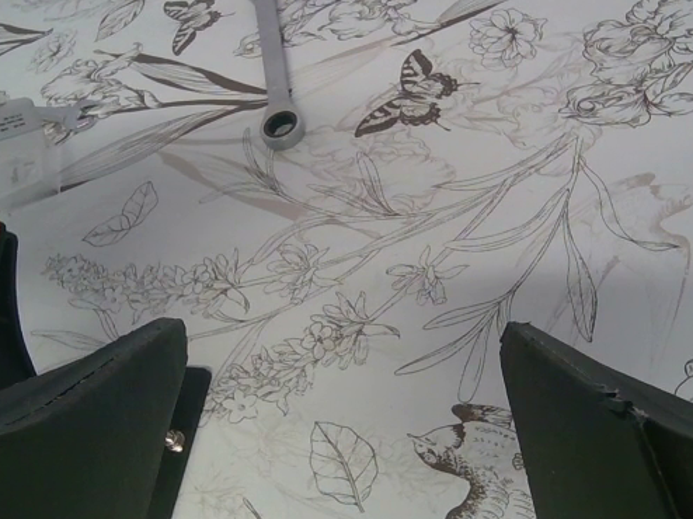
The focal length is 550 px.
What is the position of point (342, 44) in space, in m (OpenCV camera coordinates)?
(-0.003, -0.174, 0.446)

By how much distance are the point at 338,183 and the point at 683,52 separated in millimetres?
236

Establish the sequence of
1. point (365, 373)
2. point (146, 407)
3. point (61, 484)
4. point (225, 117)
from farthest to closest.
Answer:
point (225, 117), point (365, 373), point (146, 407), point (61, 484)

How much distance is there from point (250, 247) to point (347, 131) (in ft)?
0.360

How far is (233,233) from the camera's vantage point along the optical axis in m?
0.374

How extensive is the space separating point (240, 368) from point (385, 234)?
11.7cm

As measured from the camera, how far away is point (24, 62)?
0.579 m

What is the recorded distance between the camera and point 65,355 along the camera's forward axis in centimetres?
36.1

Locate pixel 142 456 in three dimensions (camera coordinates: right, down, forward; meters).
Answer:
(-0.044, 0.043, 0.118)

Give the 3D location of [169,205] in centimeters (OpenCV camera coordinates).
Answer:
(-13.0, -4.0, 40.6)

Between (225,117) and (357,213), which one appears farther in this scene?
(225,117)

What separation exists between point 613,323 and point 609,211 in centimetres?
6.9

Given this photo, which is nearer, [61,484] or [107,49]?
[61,484]

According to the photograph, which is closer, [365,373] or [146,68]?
[365,373]

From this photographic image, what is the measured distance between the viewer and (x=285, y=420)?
296mm

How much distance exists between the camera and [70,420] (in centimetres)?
8.8

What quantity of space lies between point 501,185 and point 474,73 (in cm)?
10.2

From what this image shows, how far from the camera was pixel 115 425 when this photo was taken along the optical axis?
4.13 inches

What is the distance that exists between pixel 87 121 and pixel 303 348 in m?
0.322

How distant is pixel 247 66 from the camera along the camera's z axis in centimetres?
46.6

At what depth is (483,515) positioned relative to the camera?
24.6 centimetres

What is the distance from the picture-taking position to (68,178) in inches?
17.99

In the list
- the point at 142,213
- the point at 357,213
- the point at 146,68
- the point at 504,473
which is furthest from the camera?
the point at 146,68
